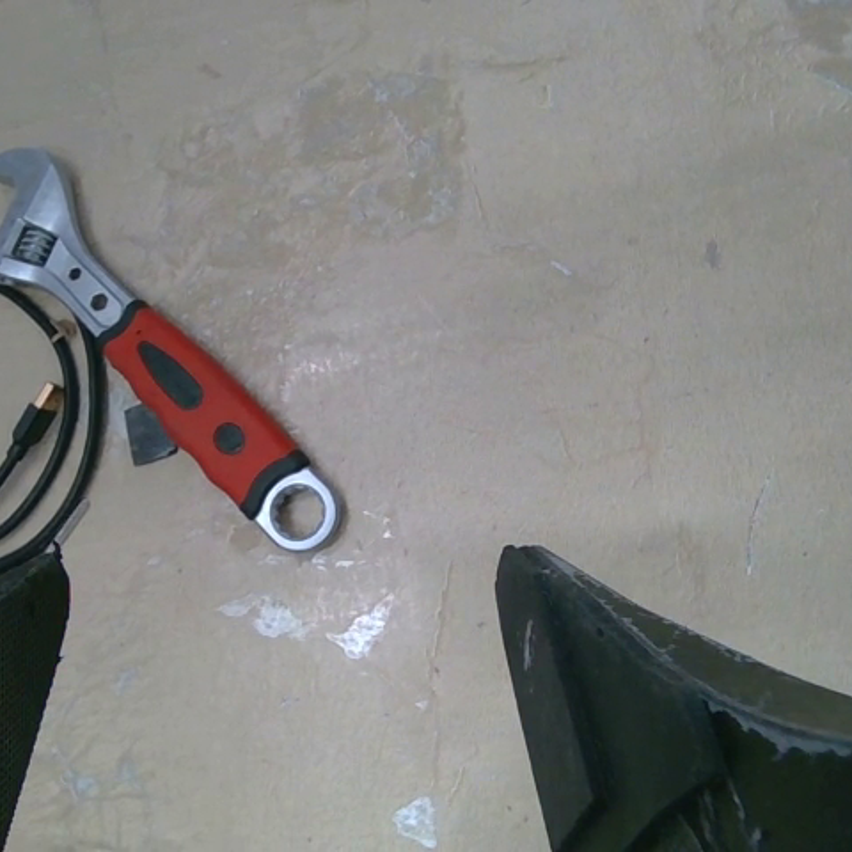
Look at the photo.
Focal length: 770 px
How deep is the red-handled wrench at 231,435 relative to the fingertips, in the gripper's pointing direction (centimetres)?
Roughly 12.5 cm.

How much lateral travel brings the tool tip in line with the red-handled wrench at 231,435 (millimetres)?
For the red-handled wrench at 231,435: 34 mm to the left.

